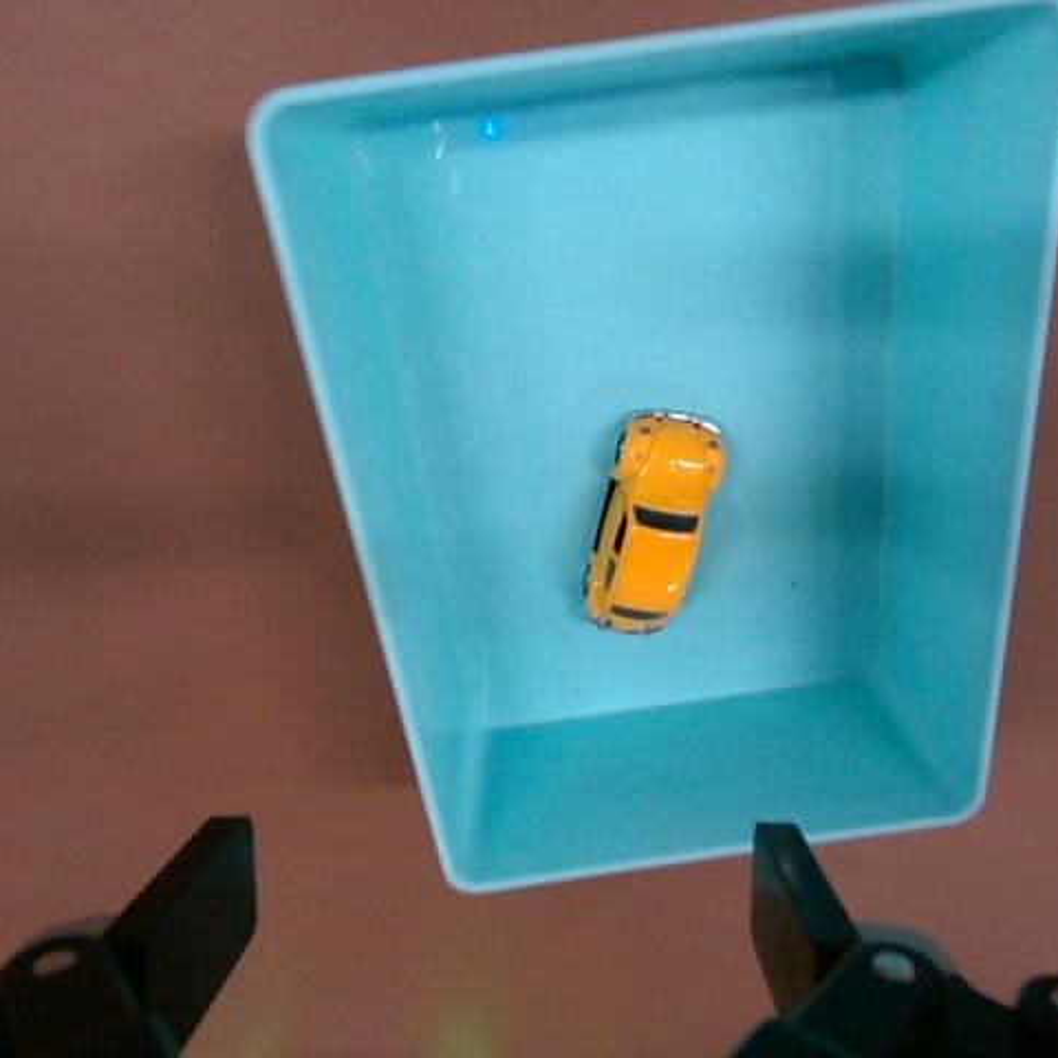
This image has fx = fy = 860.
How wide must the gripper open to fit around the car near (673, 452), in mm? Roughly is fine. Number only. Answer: 48
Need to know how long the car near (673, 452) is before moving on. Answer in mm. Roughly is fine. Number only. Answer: 105
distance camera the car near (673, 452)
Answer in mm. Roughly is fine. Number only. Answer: 376
